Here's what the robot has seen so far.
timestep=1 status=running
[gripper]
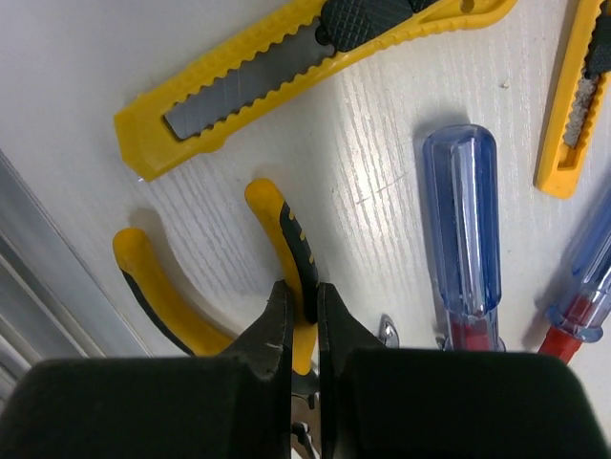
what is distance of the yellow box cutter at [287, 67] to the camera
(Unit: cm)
10.7 centimeters
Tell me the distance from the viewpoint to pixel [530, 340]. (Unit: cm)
17.0 centimeters
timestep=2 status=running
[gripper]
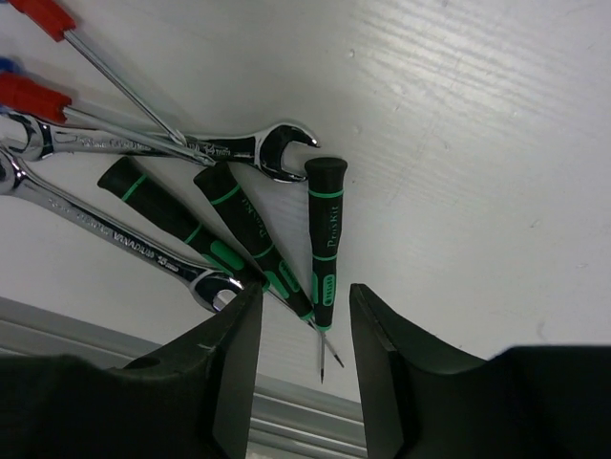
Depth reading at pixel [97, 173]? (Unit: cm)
18.6 centimeters
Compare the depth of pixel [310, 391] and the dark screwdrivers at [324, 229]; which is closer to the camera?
the dark screwdrivers at [324, 229]
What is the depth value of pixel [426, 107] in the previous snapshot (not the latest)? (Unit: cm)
12.1 centimeters
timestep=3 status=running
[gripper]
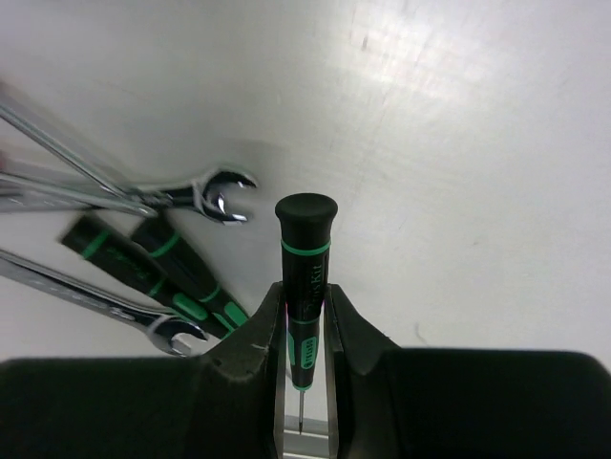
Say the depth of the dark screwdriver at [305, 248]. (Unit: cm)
11.7 centimeters
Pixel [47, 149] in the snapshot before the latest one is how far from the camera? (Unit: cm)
17.9 centimeters
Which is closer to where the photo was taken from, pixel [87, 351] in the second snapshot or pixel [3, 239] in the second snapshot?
pixel [3, 239] in the second snapshot
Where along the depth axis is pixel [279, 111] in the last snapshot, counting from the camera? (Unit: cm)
16.3 centimeters
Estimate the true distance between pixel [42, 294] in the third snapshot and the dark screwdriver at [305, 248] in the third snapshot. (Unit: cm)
17.1 centimeters
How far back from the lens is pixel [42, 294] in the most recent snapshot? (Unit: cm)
20.3 centimeters
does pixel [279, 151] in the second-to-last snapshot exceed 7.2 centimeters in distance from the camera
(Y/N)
Y
